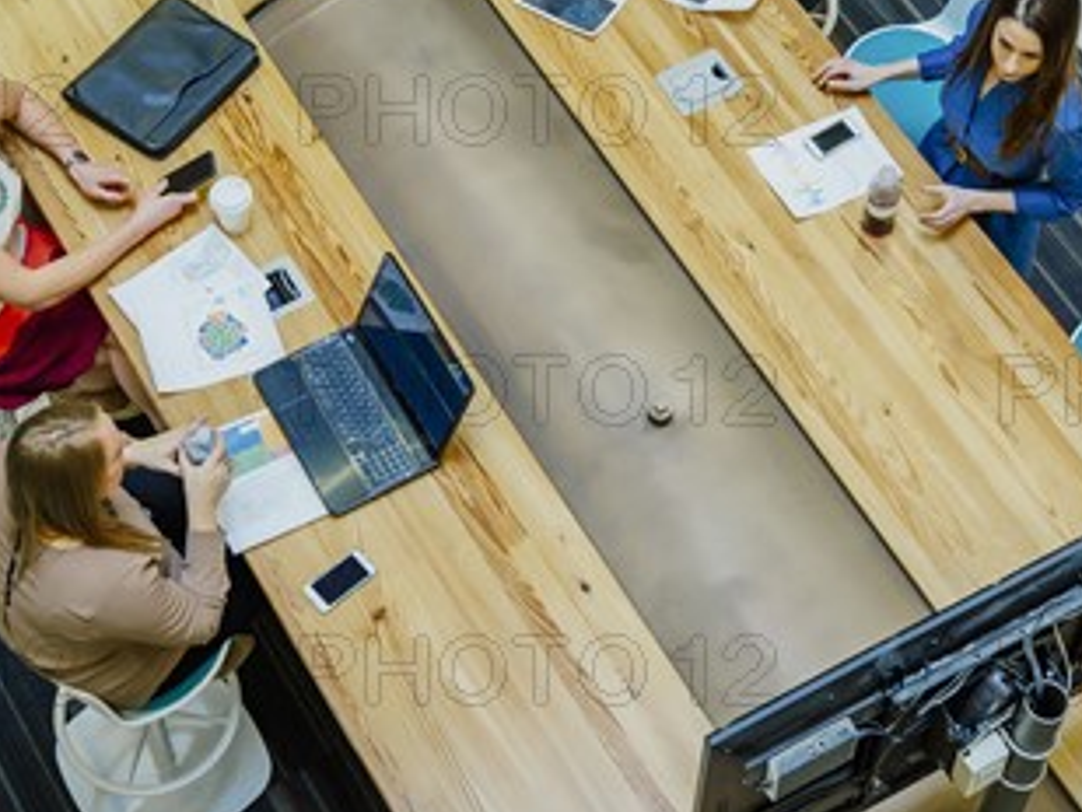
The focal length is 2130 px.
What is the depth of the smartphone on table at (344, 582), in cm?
430.1
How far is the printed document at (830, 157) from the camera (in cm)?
490.6
